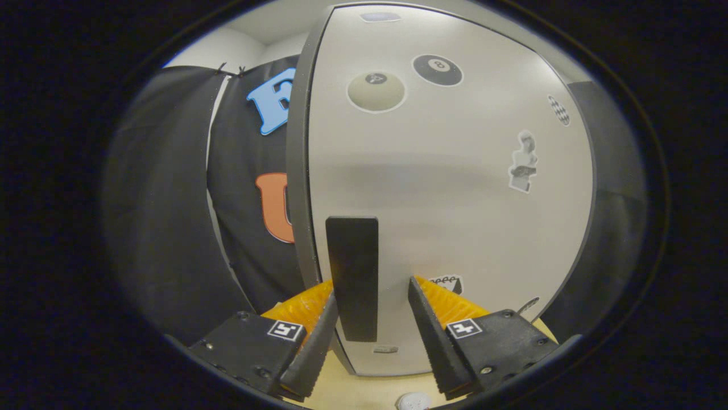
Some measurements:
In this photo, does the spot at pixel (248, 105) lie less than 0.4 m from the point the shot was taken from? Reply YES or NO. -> NO
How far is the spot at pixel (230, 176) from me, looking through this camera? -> ~61.8 cm
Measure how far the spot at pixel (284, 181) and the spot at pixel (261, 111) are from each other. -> ~40.8 cm
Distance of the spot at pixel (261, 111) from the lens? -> ~59.6 cm
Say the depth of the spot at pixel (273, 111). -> ~59.9 cm
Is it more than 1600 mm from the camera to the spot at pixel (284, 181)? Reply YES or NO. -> NO
